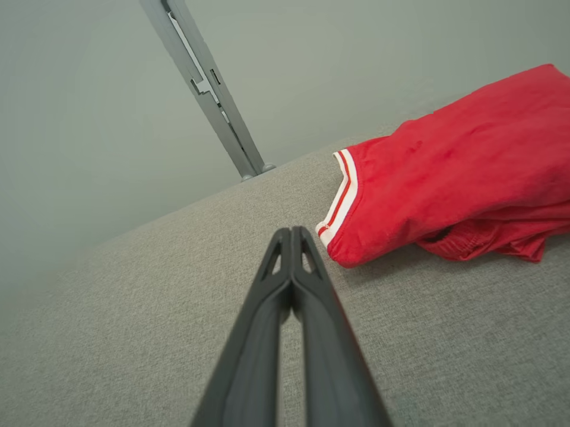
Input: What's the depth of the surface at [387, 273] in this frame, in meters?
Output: 0.224
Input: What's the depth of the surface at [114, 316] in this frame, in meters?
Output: 0.303
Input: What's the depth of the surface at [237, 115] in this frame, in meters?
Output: 0.512
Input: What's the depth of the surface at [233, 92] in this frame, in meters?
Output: 0.491
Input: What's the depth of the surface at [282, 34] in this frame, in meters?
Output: 0.448
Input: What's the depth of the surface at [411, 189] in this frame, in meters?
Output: 0.202
